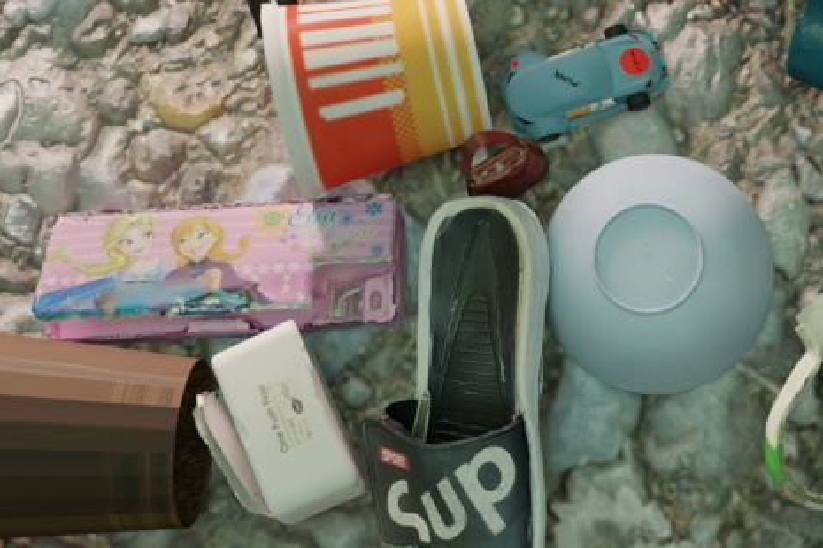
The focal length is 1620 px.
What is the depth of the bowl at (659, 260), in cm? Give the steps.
Opposite edges: (659, 155), (659, 395)
Actual size: about 14.6 cm
Size in pixels = 395 - 155 = 240 px
Distance = focal length * actual size / size in pixels = 1620 * 14.6 / 240 = 98.5 cm
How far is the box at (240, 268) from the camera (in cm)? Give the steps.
Opposite edges: (39, 282), (404, 259)
Actual size: about 22.9 cm
Size in pixels = sqrt((404 - 39)^2 + (282 - 259)^2) = 366 px
Distance = focal length * actual size / size in pixels = 1620 * 22.9 / 366 = 101.4 cm
